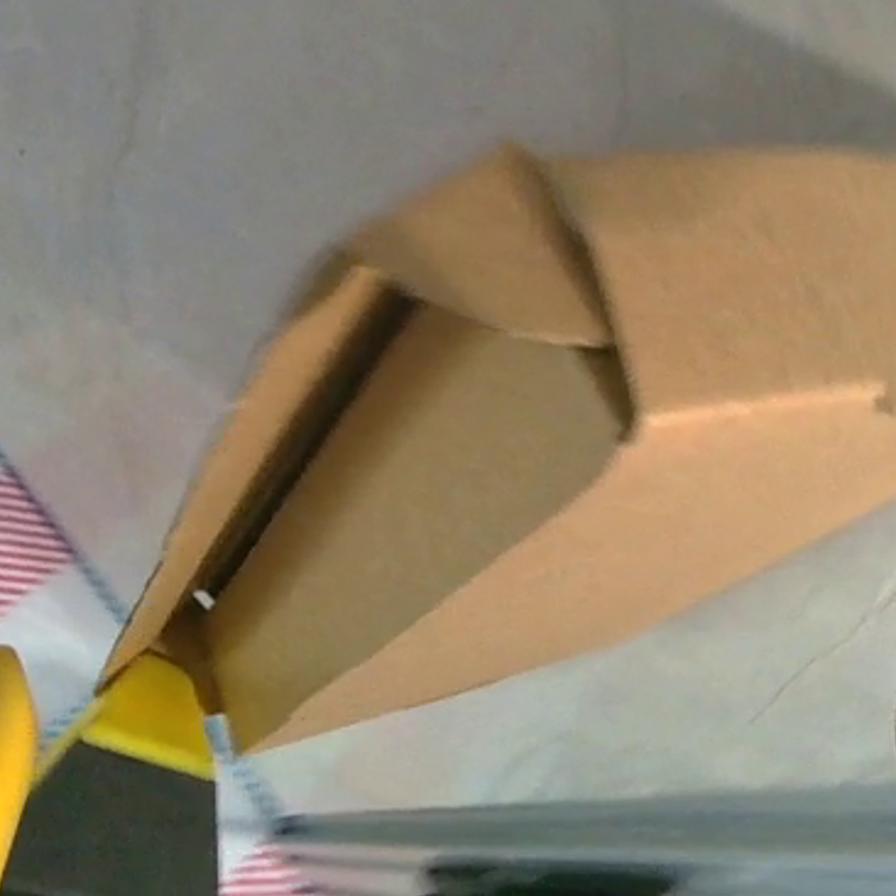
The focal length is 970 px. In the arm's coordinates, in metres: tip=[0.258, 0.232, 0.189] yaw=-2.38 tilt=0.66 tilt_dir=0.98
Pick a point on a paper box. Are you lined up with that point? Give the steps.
Paper box: pixel (728, 351)
Going straight down, the gripper lands at: (677, 441)
Offset right in the picture ≈ 0.000 m
Offset up in the picture ≈ 0.007 m
Picture right, in the arm's axes = (cos(yaw), sin(yaw)) = (cos(-2.38), sin(-2.38)) = (-0.724, -0.690)
Picture up, in the arm's axes = (-sin(yaw), cos(yaw)) = (0.690, -0.724)
Move = offset right × picture right + offset up × picture up = 0.000 × (-0.724, -0.690) + 0.007 × (0.690, -0.724) = (0.005, -0.005) m
Target = tip + move = (0.258, 0.232) + (0.005, -0.005) = (0.263, 0.227) m
Length of the move = √(0.005² + (-0.005)²) = 0.007 m
Lined up (within 0.02 m)? 0.007 < 0.02, so yes
